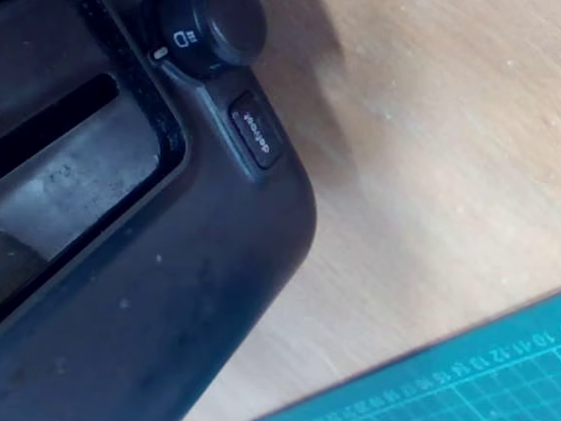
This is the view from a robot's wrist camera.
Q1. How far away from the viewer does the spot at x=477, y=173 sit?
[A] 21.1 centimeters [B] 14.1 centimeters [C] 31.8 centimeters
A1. C

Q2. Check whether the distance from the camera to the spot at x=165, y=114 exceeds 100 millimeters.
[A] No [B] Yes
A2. B

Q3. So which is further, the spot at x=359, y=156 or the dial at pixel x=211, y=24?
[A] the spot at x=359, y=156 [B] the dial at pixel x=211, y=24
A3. A

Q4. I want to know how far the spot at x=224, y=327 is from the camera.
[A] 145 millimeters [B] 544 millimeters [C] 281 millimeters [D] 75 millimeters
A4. C

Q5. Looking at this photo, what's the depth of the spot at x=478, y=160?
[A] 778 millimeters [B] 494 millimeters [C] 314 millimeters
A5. C

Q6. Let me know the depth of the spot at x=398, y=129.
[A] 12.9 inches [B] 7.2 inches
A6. A

